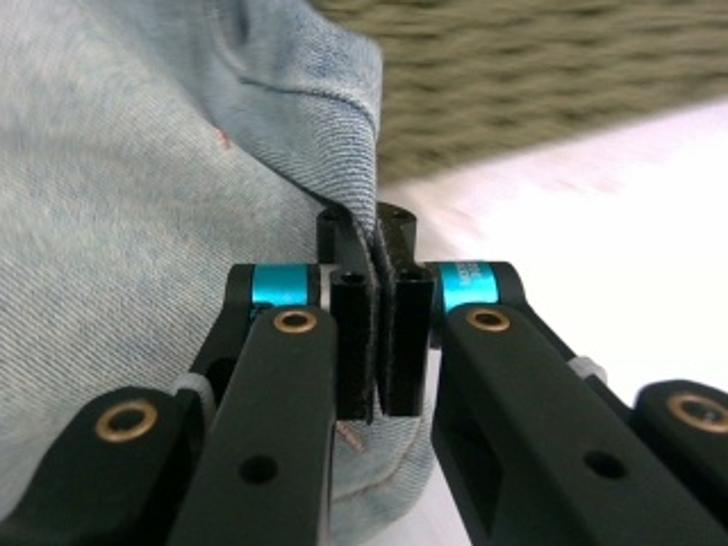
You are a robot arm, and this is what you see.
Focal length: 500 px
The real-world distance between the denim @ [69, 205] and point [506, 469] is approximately 11 cm.
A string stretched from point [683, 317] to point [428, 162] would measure 10 cm.
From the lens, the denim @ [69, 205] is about 11 cm away.
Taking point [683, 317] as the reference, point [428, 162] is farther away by 3 cm.
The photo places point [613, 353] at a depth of 15 cm.
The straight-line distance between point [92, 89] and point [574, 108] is 16 cm.
